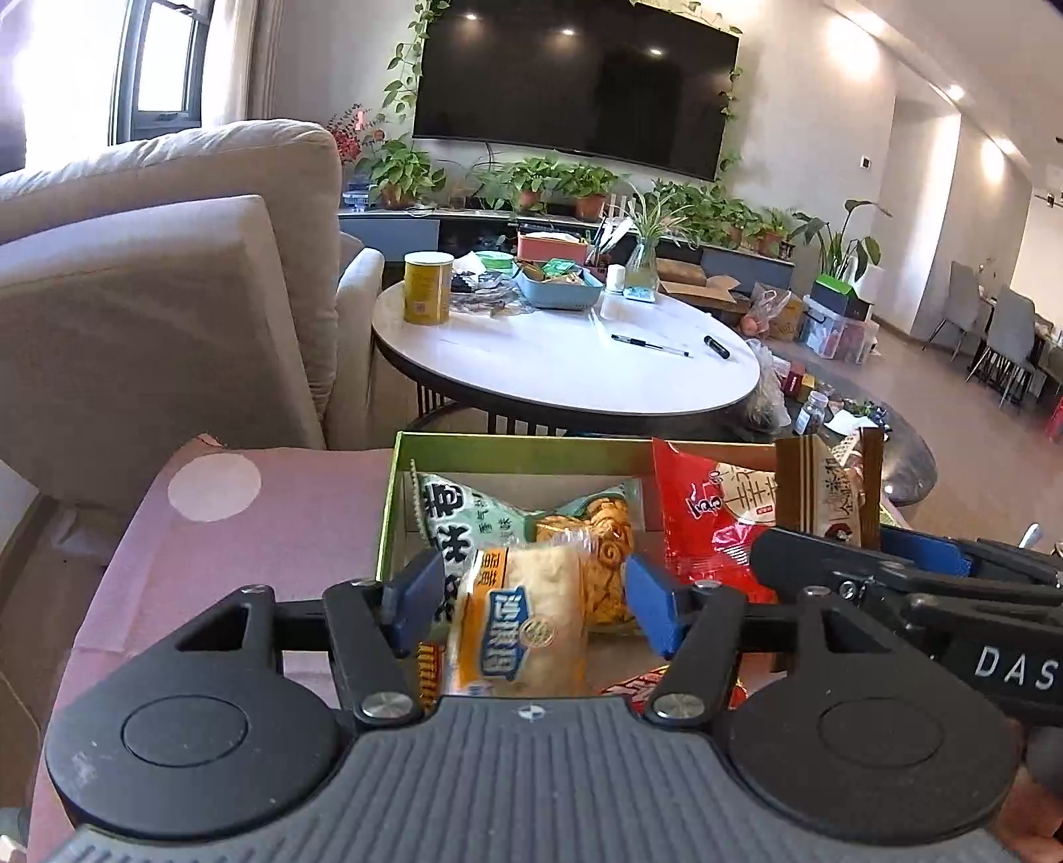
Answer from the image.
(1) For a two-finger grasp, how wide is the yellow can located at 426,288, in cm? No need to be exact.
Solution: Approximately 8cm.
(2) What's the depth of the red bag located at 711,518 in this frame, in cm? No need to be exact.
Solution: It's about 24cm away.
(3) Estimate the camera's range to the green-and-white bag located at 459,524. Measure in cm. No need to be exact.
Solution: Depth: 21cm.
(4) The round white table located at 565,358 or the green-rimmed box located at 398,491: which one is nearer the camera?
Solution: The green-rimmed box is closest.
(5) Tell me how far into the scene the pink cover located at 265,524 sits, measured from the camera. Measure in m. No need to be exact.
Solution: About 0.26m.
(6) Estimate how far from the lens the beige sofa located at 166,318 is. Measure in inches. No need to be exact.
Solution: 12in.
